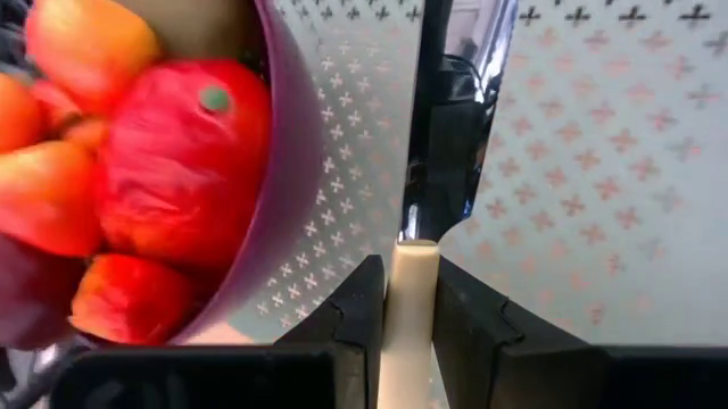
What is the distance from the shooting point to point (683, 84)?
0.11 m

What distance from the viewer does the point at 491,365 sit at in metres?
0.06

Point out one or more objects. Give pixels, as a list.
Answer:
- knife (424, 216)

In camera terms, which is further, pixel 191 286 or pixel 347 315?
pixel 191 286

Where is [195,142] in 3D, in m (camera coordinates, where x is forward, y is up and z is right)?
(0.093, 0.016, -0.043)

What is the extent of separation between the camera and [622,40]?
119 millimetres

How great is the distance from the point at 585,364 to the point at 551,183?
0.10 m

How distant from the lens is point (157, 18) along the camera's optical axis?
11.5 centimetres

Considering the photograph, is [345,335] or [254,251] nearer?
[345,335]

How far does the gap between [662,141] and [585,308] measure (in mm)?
58

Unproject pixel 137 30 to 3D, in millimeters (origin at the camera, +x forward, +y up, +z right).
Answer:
(108, 53, -68)

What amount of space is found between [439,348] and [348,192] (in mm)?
95

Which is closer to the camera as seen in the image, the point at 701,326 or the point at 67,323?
the point at 701,326

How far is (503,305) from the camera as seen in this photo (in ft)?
0.23

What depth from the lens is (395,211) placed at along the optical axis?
0.16m

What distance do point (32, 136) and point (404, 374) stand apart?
0.13m

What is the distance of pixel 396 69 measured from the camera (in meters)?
0.16

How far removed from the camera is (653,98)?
11.4 cm
